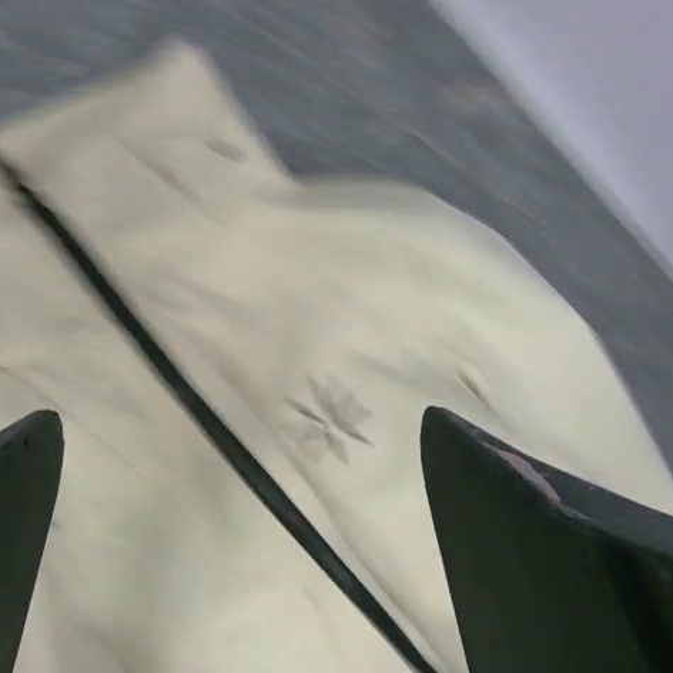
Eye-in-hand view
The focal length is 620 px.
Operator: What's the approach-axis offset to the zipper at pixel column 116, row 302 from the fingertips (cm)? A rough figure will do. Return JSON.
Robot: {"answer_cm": 14}
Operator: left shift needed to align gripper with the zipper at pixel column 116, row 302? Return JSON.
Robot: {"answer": true}
